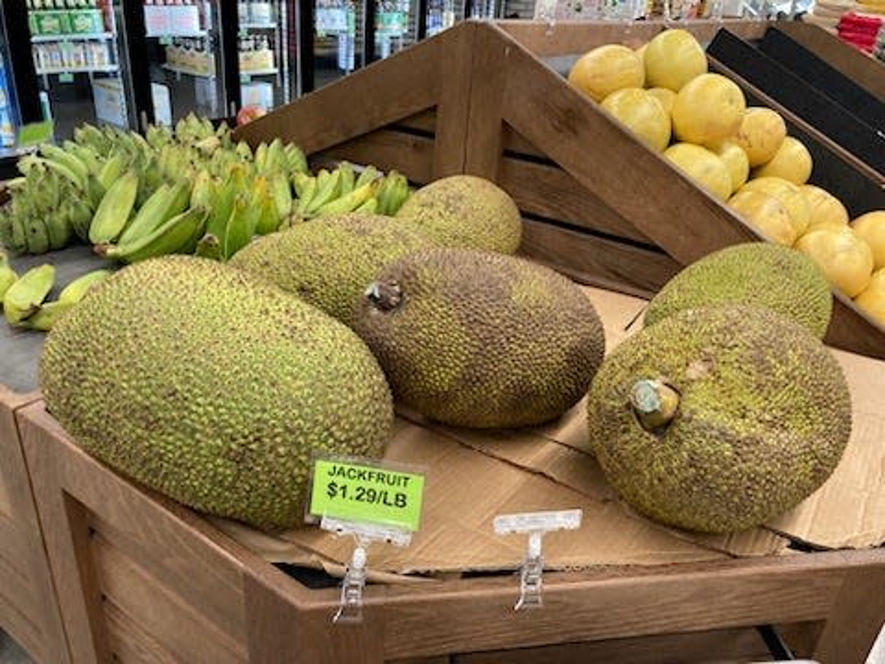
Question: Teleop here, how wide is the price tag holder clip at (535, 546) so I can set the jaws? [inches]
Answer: Just about 3.2 in.

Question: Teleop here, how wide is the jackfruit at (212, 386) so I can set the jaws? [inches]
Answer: Just about 9.1 in.

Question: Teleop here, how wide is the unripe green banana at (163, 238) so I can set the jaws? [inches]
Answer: Just about 1.6 in.

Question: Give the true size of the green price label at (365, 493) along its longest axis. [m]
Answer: Somewhere around 0.102 m.

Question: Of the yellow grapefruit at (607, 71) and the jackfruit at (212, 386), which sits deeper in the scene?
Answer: Looks like the yellow grapefruit.

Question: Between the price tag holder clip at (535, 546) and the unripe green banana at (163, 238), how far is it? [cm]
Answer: That's roughly 78.3 cm.

